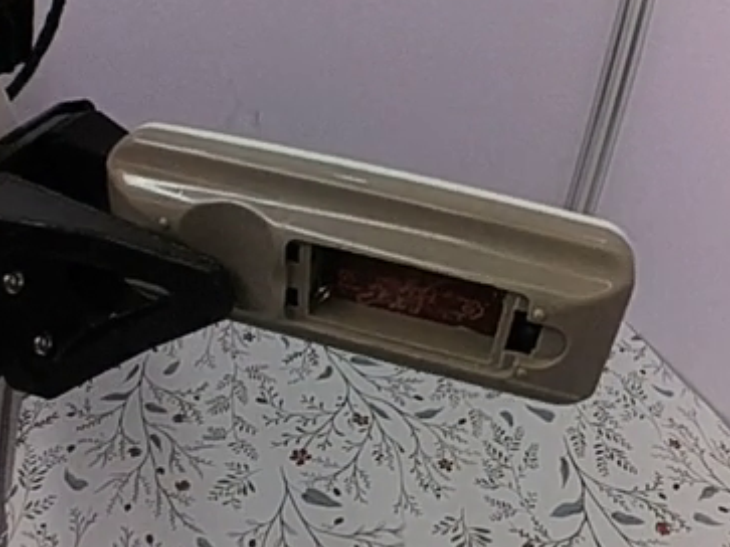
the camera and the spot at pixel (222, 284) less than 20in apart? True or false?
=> True.
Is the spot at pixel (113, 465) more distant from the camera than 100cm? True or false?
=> False.
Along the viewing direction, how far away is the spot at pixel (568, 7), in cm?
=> It's roughly 75.9cm from the lens.
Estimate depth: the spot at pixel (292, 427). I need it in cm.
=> Roughly 60.1cm from the viewpoint.
